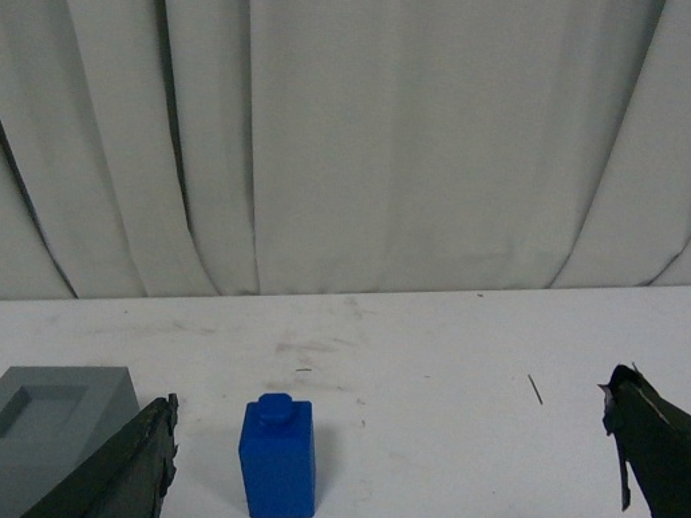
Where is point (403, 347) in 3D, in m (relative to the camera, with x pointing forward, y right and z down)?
(0.527, 0.057, 0.088)

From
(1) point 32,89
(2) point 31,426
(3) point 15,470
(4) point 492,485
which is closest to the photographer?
(3) point 15,470

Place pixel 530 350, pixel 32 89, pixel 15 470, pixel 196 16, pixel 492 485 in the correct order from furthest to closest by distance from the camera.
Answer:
pixel 530 350 > pixel 32 89 > pixel 196 16 > pixel 492 485 > pixel 15 470

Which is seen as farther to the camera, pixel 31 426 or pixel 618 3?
pixel 618 3

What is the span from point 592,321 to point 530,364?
11.0 cm

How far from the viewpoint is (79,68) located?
18.32 inches

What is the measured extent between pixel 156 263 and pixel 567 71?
1.458ft

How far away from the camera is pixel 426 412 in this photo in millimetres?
448

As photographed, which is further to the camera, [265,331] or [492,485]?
[265,331]

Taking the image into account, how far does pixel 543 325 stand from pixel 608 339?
62 mm

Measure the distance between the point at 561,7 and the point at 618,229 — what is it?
0.778 ft

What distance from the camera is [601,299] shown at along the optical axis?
1.978ft

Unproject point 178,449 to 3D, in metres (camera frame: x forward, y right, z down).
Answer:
(0.415, -0.133, 0.152)

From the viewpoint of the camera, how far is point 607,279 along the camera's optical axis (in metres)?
0.611

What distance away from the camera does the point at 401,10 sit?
44.6cm

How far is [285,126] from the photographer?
49.0cm

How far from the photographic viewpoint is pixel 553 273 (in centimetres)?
60.5

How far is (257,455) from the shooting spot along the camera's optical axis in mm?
327

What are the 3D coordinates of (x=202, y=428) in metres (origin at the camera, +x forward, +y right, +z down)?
(0.434, -0.119, 0.142)

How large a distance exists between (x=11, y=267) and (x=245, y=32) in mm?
372

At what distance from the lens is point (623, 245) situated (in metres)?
0.579

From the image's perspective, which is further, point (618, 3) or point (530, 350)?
point (530, 350)

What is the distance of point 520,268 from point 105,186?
44.7 cm
